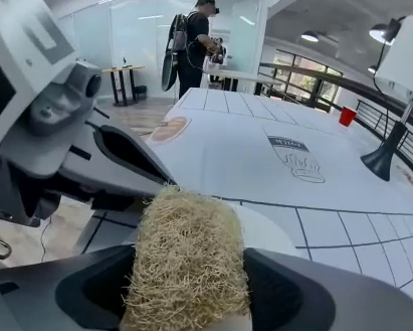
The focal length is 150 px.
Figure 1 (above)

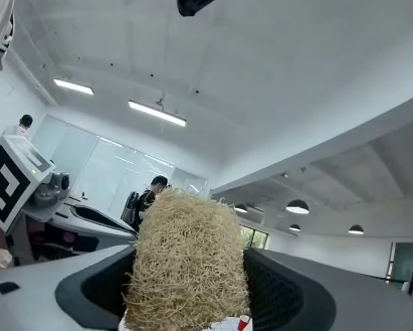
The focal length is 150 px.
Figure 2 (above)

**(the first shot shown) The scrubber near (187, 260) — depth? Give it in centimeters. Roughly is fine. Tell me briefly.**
About 7 cm from the camera.

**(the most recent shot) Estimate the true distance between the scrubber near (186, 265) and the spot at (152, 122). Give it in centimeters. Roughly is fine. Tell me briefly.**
Roughly 430 cm in a straight line.

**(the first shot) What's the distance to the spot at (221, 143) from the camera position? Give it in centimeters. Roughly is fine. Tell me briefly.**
Approximately 27 cm.

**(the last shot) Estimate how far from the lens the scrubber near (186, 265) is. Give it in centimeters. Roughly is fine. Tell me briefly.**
It's roughly 7 cm from the lens.

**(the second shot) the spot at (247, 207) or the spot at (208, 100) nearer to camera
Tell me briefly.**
It looks like the spot at (208, 100) is nearer.

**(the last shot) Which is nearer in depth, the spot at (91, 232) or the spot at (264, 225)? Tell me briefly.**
The spot at (91, 232).

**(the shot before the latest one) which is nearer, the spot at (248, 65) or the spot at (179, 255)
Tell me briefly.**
The spot at (179, 255).

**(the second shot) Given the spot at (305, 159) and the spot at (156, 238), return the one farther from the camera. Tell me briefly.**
The spot at (305, 159) is further away.

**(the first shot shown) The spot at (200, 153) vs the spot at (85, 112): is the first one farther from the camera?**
yes

